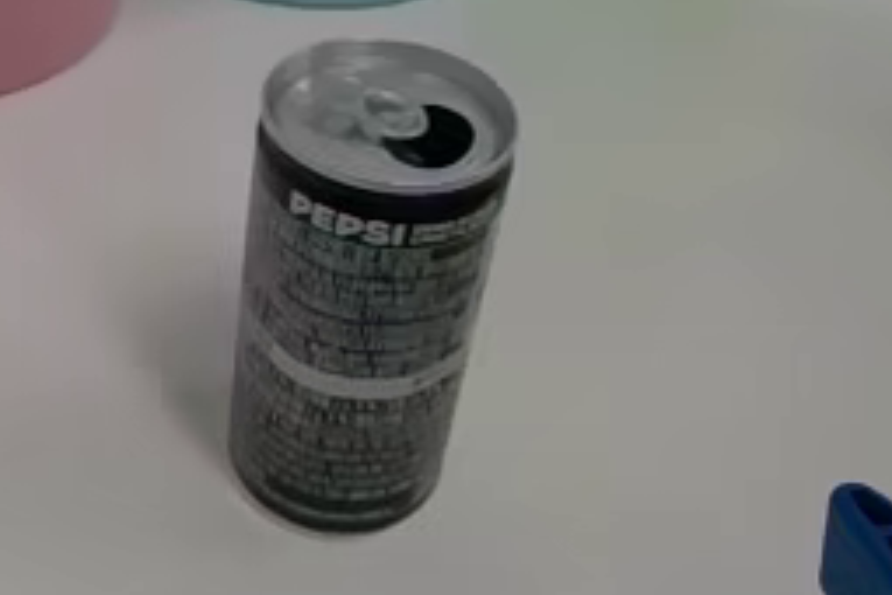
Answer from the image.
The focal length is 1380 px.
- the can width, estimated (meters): 0.05
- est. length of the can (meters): 0.11
